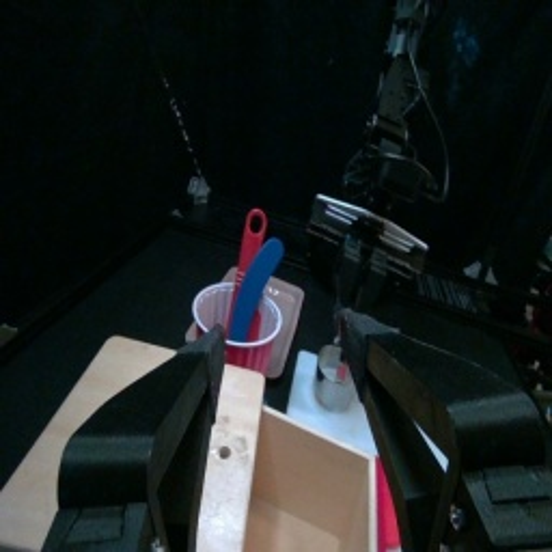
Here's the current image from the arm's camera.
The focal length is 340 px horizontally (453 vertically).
- The wooden box at <233, 466> and point <20, 337>: which one is nearer to the camera?
- The wooden box at <233, 466>.
- Say the depth of the red cup at <251, 356>.
- 34.9 cm.
- Give me the depth of the round metal cutter at <335, 374>.
- 42.0 cm.
- Tell me the distance between point <83, 509> and point <117, 473>.
- 0.9 cm.
- How far is point <141, 167> from me, looking through this camera?
- 64.5 cm.
- Checking: how far is point <26, 503> from my camera right now?
- 19.1 cm.
- How far does the camera sit from point <117, 473>?
- 6.9 cm.
